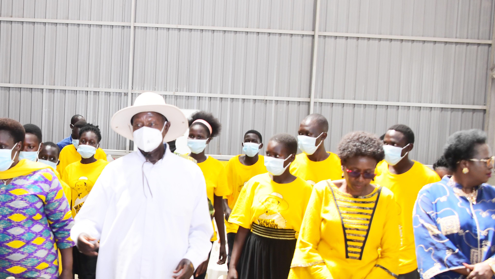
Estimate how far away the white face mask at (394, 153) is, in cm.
374.0
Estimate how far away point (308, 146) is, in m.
4.057
